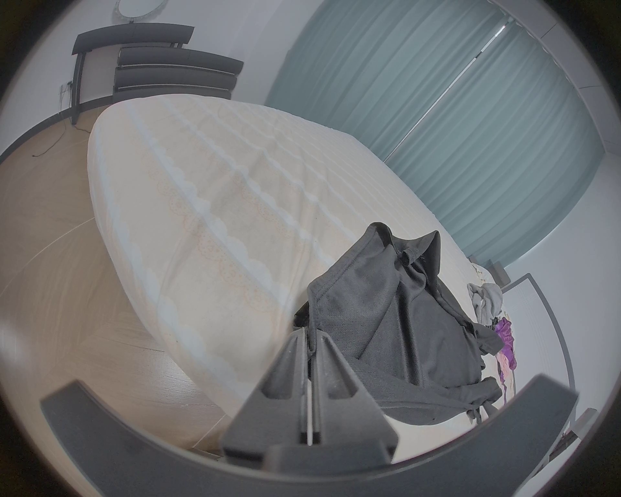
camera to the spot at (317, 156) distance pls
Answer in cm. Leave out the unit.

37.6

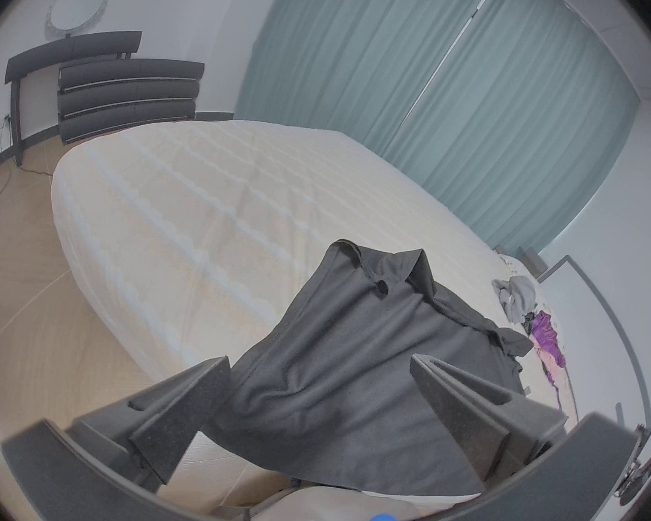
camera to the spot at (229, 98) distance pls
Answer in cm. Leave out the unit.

157.1

